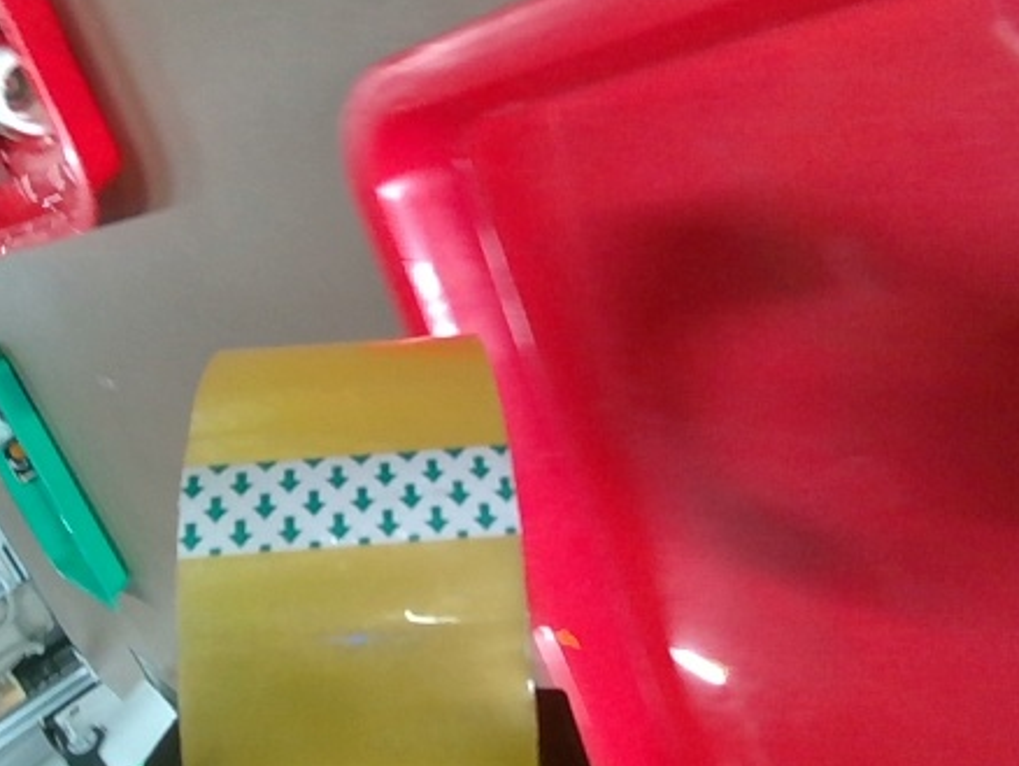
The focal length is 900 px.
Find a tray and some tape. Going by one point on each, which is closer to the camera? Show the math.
Tray: pixel (861, 310), depth ~ 21.0 cm
Tape: pixel (352, 660), depth ~ 12.8 cm
Compare the depths: 12.8 < 21.0
Answer: tape
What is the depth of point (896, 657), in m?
0.255
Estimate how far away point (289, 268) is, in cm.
40.2
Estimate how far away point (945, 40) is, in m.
0.170
